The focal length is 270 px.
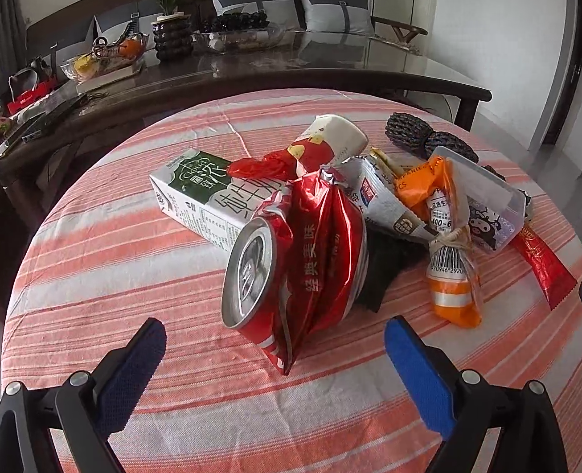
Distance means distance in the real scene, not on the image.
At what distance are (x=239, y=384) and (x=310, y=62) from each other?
562mm

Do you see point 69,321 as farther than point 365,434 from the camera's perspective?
Yes

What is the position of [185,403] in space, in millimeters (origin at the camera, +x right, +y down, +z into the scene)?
(-54, 87, 116)

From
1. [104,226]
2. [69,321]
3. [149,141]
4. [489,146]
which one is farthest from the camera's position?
[489,146]

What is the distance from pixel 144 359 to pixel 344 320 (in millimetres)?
112

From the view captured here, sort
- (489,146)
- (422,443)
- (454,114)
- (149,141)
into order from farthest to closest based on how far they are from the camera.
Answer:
(454,114) > (489,146) > (149,141) > (422,443)

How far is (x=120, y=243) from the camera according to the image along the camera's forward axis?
18.6 cm

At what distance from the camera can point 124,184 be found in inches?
9.35

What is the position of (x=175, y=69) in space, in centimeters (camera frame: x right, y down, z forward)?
(-23.7, -35.7, 46.3)

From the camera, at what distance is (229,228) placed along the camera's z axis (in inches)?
6.21

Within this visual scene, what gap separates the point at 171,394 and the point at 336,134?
0.697 ft

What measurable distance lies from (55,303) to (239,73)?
16.98 inches

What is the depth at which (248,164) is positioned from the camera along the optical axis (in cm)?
17.1

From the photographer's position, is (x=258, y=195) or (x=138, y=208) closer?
(x=258, y=195)

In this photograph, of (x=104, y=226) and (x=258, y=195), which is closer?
(x=258, y=195)

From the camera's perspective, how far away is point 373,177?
0.17 metres

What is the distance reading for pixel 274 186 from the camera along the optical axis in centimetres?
17.2

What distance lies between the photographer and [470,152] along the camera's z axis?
8.88 inches

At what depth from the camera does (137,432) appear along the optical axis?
99mm

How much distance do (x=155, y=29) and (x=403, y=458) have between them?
0.85 metres

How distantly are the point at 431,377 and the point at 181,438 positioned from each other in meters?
0.12

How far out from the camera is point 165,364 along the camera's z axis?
129 millimetres

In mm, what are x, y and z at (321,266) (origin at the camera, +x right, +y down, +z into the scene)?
(14, 14, 124)
